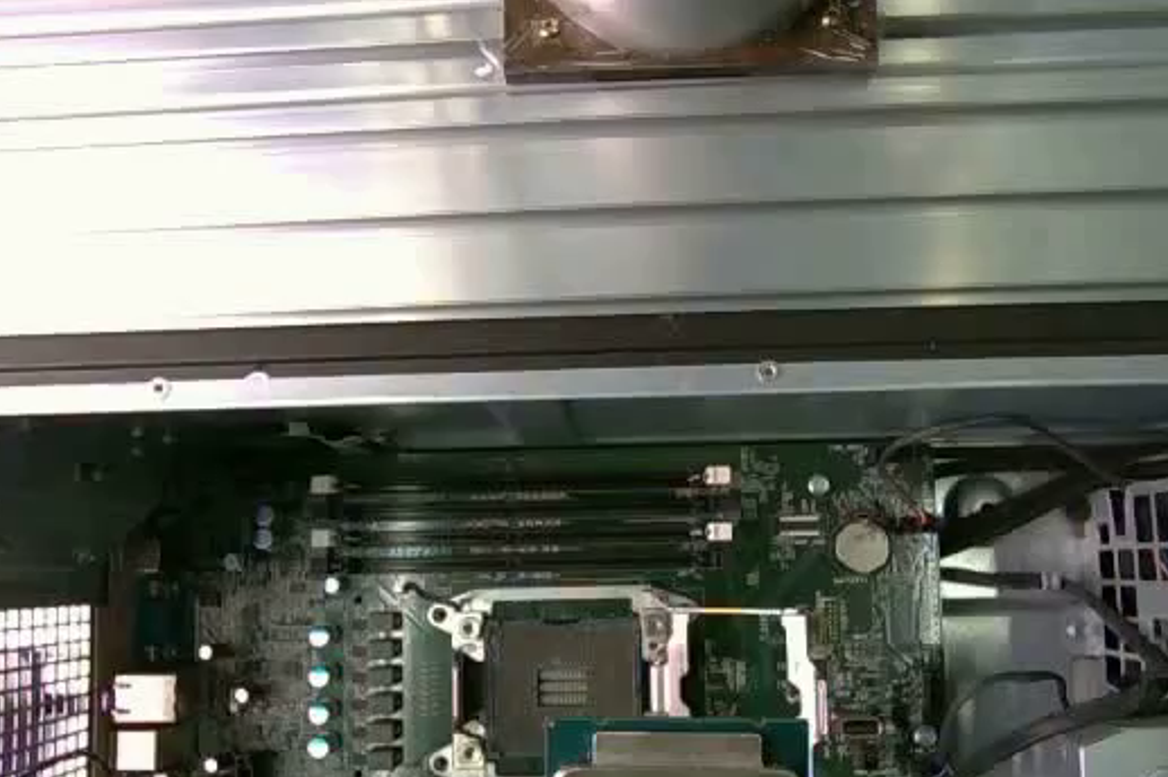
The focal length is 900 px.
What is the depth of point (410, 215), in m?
0.382
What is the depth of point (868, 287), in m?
0.366
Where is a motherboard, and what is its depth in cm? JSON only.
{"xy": [373, 638], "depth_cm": 34.0}
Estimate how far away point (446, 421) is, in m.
0.312
